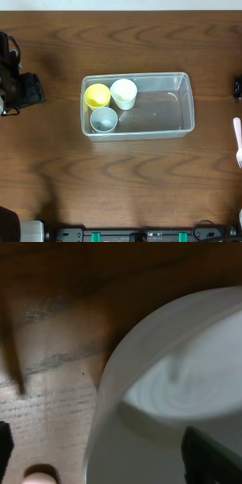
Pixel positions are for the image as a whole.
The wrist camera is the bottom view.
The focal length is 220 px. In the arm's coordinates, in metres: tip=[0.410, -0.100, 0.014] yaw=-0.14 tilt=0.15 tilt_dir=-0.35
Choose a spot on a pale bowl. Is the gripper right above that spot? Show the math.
Pale bowl: pixel (204, 377)
Going straight down, the gripper lands at: (87, 405)
Gap right in the picture ≈ 0.063 m
Gap up in the picture ≈ 0.015 m
Picture right, in the arm's axes = (cos(yaw), sin(yaw)) = (cos(-0.14), sin(-0.14)) = (0.990, -0.140)
Picture up, in the arm's axes = (-sin(yaw), cos(yaw)) = (0.140, 0.990)
Move = gap right × picture right + gap up × picture up = 0.063 × (0.990, -0.140) + 0.015 × (0.140, 0.990) = (0.064, 0.006) m
New position = tip + move = (0.410, -0.100) + (0.064, 0.006) = (0.474, -0.094) m
Distance to move = √(0.064² + 0.006²) = 0.064 m
Lined up (within 0.02 m)? 0.064 ≥ 0.02, so no
